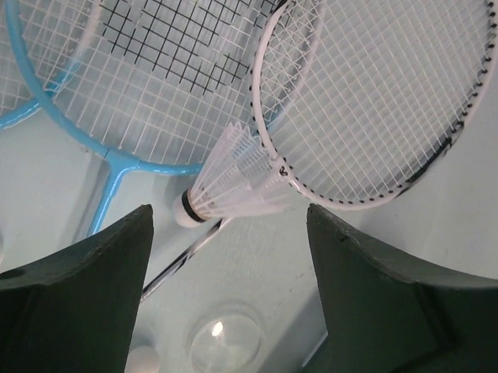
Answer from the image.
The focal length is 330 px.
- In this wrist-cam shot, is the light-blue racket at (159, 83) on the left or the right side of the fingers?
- left
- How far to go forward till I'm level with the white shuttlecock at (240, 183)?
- roughly 1.4 inches
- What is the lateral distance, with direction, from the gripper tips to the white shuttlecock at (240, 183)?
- right by 0.2 inches
